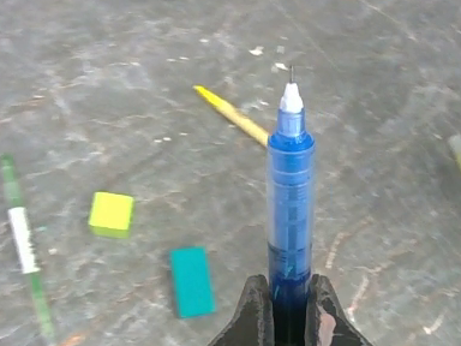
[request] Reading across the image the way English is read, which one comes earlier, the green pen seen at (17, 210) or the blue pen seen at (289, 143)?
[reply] The green pen.
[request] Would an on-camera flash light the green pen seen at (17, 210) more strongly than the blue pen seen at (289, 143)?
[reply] No.
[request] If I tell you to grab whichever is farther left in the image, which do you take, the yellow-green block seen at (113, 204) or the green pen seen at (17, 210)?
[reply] The green pen.
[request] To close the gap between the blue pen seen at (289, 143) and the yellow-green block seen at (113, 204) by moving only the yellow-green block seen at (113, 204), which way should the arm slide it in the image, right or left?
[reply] Right.
